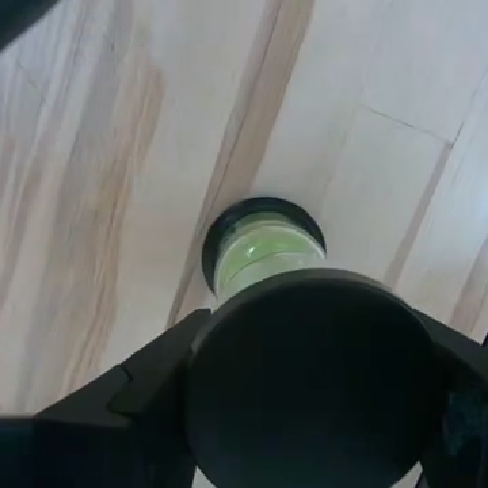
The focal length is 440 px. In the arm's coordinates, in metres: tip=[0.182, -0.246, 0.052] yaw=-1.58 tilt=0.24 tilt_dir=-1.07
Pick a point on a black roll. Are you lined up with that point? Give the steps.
Black roll: at (305, 373)
Where the gripper would land: (305, 324)
Error right in the picture ~ -0.010 m
Error up in the picture ~ 0.006 m, ignoring height (the point only appears below the landing spot because of the viewpoint)
Picture right, in the arm's axes = (cos(yaw), sin(yaw)) = (cos(-1.58), sin(-1.58)) = (-0.009, -1.000)
Picture up, in the arm's axes = (-sin(yaw), cos(yaw)) = (1.000, -0.009)
Move = error right * picture right + error up * picture up = -0.010 * (-0.009, -1.000) + 0.006 * (1.000, -0.009) = (0.006, 0.010) m
New position = tip + move = (0.182, -0.246) + (0.006, 0.010) = (0.188, -0.236) m
Distance to move = sqrt(0.006**2 + 0.010**2) = 0.012 m
Lined up (within 0.02 m)? 0.012 < 0.02, so yes
